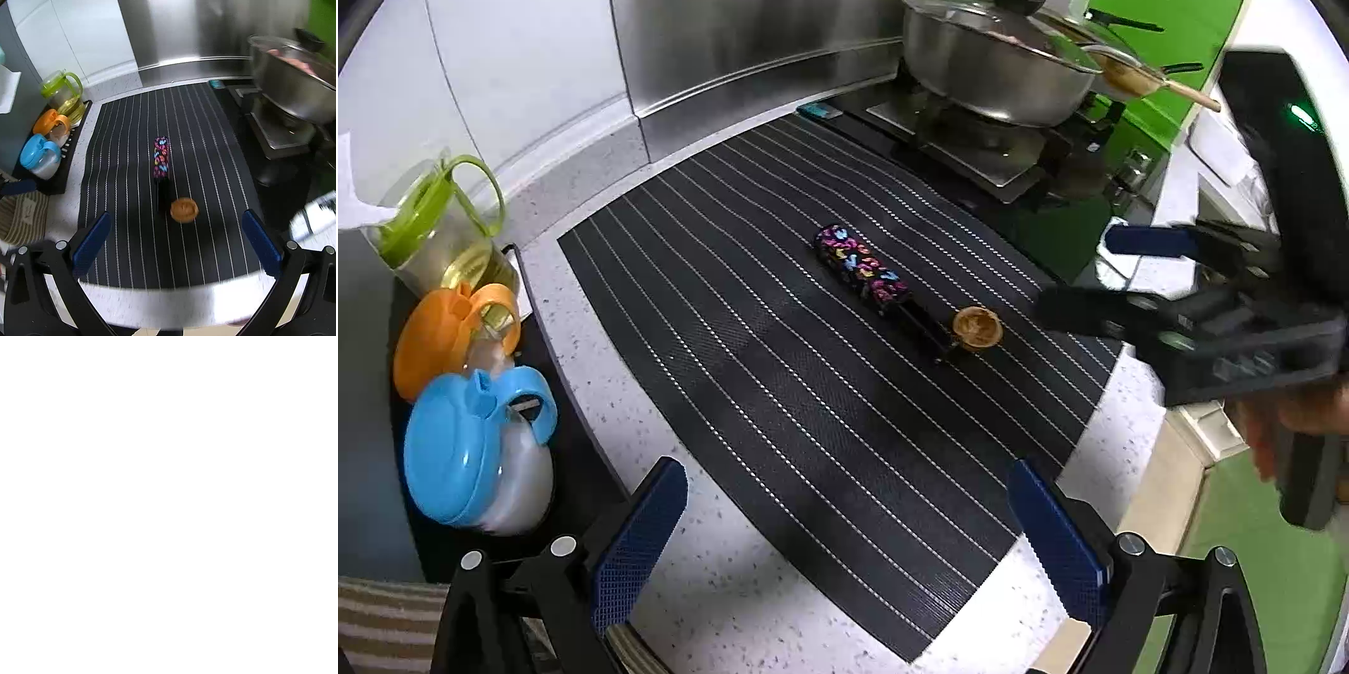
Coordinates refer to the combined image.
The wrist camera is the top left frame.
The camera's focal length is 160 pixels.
Along the viewing axis, the spot at <235, 66> lies beyond the spot at <175, 253> by 15.9 centimetres.
In this image, the depth of the black striped mat near <129, 233> is roughly 22.2 centimetres.
The photo places the small crinkled brown paper cup near <185, 209> at a depth of 21.1 centimetres.
The spot at <95, 272> is at a depth of 19.4 centimetres.
The spot at <54, 102> has a depth from the camera of 32.4 centimetres.
The distance between the lens and the spot at <139, 104> is 37.1 centimetres.
Between the spot at <242, 237> and the spot at <165, 181>, the one that lies farther from the camera is the spot at <165, 181>.
Straight-line distance, the spot at <95, 272> to the small crinkled brown paper cup near <185, 209>: 17.9 centimetres.
